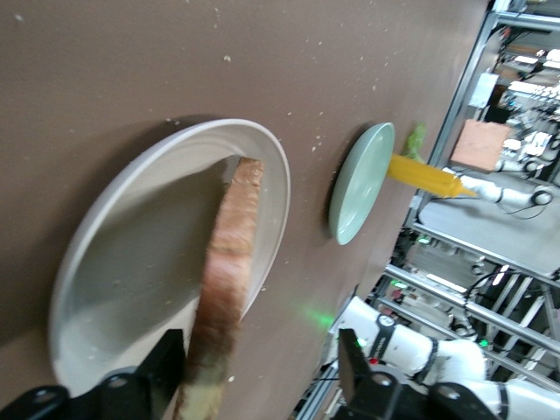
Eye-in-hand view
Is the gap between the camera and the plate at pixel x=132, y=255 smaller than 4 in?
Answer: Nope
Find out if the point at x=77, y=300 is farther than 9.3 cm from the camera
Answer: Yep
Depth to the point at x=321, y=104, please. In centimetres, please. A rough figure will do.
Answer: I'd say 35 cm.
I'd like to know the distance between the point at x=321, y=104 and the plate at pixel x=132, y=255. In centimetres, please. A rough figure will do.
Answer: It comes to 24 cm.
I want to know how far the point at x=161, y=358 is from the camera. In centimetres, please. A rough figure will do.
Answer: I'd say 13 cm.
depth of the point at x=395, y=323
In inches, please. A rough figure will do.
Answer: Its depth is about 38 in.
